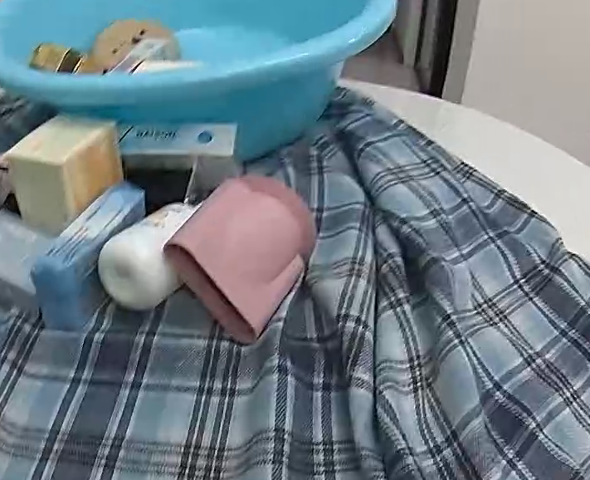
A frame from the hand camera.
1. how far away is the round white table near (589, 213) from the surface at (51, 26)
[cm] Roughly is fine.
50 centimeters or so.
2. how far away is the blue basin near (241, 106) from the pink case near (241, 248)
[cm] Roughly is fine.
11 centimeters or so.
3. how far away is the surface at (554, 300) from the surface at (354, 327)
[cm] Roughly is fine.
15 centimeters or so.
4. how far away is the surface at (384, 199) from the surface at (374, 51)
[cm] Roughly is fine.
341 centimeters or so.
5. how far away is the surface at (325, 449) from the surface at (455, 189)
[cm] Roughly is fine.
21 centimeters or so.
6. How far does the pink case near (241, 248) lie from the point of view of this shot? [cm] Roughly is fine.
Looks like 24 centimeters.
